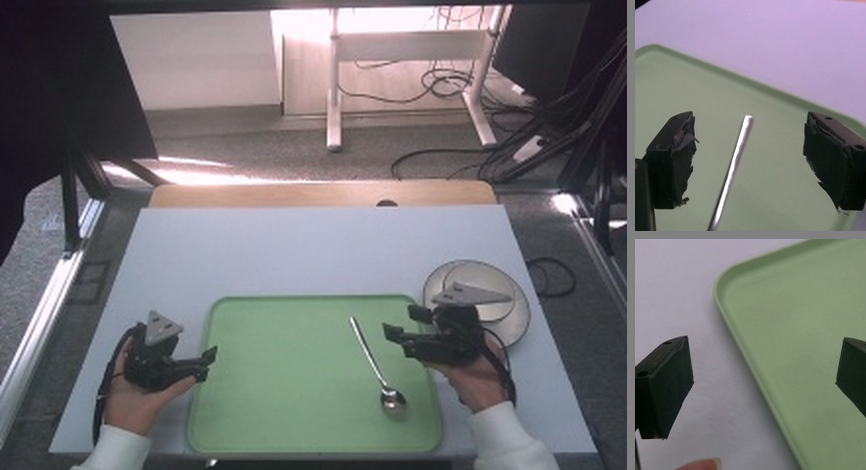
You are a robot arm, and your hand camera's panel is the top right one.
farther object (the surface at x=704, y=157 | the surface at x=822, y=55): surface at x=822, y=55
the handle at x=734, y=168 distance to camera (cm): 20.5
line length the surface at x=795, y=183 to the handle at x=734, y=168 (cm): 5.8
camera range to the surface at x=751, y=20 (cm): 36.9
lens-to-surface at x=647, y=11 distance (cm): 47.4
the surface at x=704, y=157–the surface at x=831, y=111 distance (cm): 13.7
